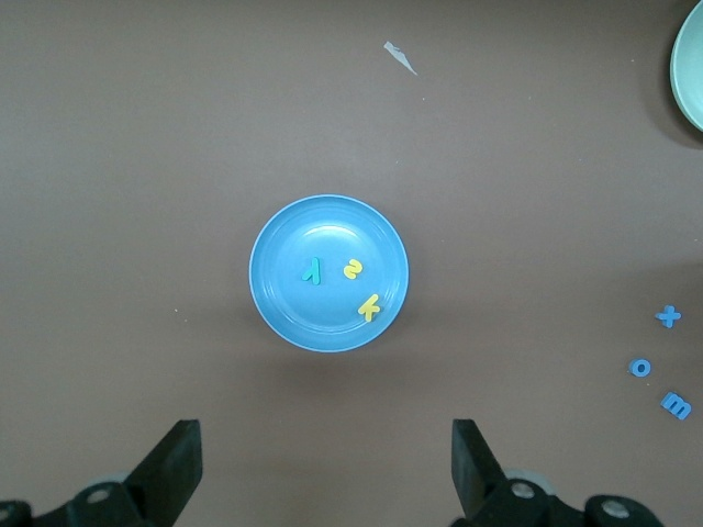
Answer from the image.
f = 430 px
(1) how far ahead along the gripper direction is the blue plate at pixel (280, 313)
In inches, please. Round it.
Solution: 15in
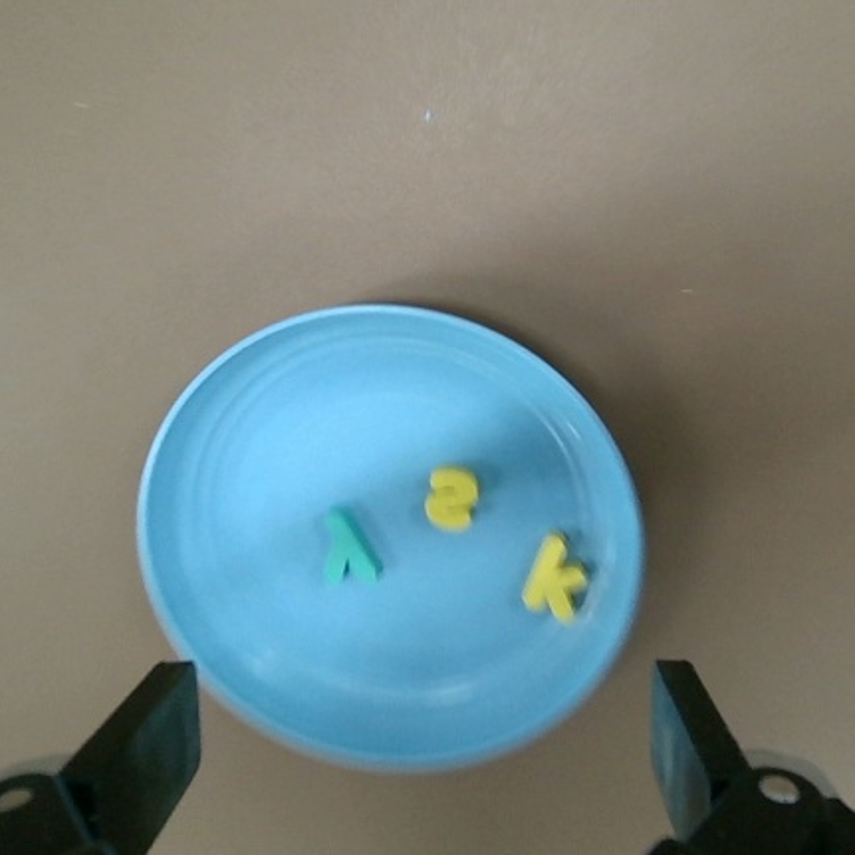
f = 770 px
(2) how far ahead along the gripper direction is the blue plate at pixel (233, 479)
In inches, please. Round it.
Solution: 6in
